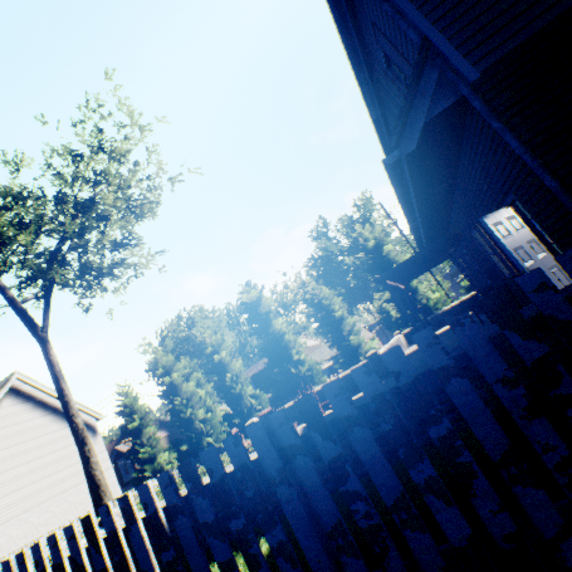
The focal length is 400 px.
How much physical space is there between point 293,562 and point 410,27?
6.27 m

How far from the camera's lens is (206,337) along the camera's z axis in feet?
120

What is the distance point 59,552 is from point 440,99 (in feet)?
21.2

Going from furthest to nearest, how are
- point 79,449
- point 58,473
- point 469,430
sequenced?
point 58,473 → point 79,449 → point 469,430

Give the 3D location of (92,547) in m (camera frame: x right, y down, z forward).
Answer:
(-1.48, 1.96, 3.13)

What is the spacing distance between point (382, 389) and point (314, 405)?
1.40 ft

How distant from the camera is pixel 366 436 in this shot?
8.16 ft

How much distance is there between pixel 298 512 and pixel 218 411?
197 feet

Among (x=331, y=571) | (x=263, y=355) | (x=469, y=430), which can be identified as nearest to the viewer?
(x=331, y=571)

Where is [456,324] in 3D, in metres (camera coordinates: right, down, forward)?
(0.93, 0.20, 2.34)

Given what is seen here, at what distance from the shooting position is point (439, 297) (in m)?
31.1

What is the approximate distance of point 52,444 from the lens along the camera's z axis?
25165 millimetres

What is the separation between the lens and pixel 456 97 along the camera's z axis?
17.8ft

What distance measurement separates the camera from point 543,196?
5.75 m

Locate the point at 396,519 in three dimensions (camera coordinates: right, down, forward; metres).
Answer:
(0.59, 1.27, 2.43)

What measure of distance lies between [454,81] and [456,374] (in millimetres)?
4563

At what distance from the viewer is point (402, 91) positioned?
845 centimetres

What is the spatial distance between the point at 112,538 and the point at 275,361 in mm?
30332

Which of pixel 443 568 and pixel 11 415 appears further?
pixel 11 415

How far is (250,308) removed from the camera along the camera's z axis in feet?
113

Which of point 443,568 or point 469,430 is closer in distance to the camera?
point 443,568

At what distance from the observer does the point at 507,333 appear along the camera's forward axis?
226cm

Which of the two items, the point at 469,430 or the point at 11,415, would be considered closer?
the point at 469,430
